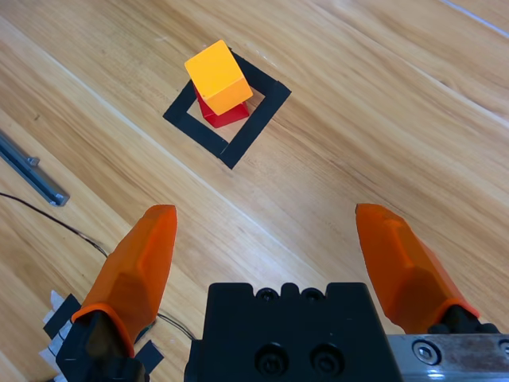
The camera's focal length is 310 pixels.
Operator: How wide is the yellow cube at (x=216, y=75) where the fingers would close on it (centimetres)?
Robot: 4 centimetres
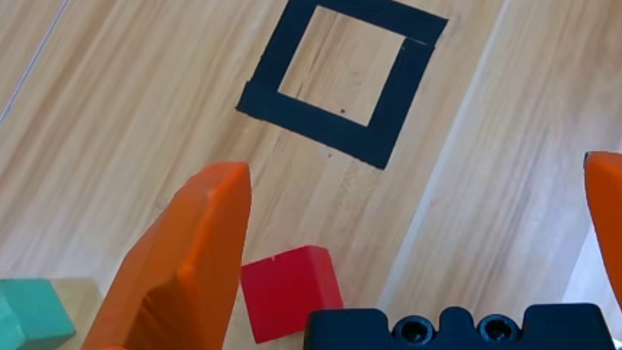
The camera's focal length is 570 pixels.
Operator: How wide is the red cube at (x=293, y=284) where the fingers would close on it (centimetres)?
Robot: 5 centimetres
